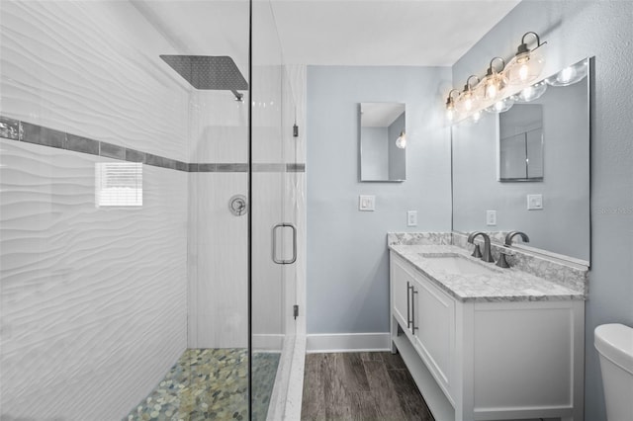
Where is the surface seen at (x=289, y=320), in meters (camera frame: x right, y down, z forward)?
(-0.19, 0.77, 1.96)

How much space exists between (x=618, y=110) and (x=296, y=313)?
7.18ft

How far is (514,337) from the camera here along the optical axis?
1232 millimetres

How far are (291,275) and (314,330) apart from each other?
64 centimetres

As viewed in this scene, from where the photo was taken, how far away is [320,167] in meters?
2.35

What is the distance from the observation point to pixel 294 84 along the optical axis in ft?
7.59

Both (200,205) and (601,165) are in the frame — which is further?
(601,165)

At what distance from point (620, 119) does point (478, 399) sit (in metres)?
1.30

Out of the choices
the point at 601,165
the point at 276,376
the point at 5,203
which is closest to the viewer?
the point at 5,203

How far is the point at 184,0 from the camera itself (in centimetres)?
55

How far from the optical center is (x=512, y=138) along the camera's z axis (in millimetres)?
1691

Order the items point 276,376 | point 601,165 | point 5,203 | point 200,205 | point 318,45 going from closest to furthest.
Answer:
point 5,203
point 200,205
point 601,165
point 276,376
point 318,45

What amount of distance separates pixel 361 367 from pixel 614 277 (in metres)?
1.58

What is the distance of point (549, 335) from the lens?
1.24m

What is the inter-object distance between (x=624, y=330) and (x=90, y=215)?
5.37 ft

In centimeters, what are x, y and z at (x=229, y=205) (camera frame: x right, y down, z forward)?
(-23, -1, 75)

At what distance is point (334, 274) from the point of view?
2365mm

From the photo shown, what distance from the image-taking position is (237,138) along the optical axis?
0.79 meters

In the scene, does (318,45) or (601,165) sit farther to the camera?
(318,45)

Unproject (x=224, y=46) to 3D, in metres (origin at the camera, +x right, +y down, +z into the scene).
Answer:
(-0.23, -0.41, 0.70)

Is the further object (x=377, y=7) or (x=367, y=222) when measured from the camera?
(x=367, y=222)

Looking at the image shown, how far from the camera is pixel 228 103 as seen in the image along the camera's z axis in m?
0.72

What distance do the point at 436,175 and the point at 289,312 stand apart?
1.65m
